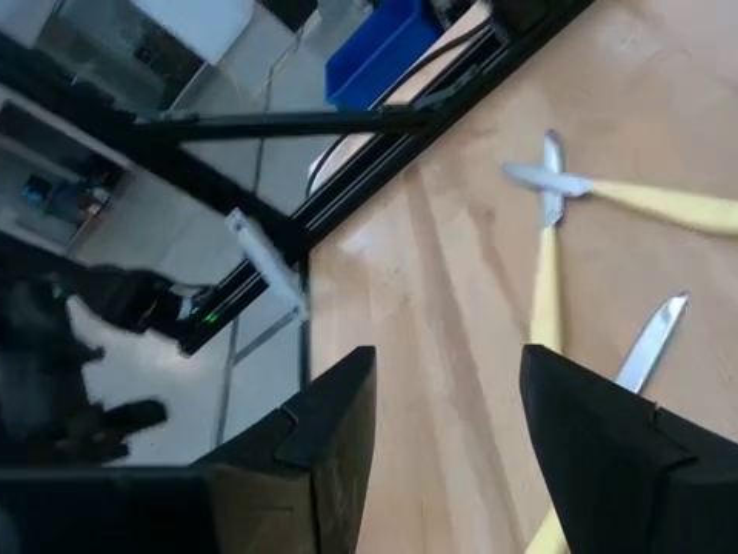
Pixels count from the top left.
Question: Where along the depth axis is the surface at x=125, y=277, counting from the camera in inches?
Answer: 28 inches

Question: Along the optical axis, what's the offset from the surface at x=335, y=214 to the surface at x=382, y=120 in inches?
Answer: -3 inches

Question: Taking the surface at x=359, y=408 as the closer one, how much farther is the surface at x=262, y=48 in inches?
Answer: 174 inches

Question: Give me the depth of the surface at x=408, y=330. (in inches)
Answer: 17 inches

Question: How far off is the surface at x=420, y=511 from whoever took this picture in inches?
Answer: 14 inches

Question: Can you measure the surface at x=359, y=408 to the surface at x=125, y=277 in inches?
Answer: 29 inches

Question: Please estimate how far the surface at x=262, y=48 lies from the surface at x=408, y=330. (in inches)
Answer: 184 inches

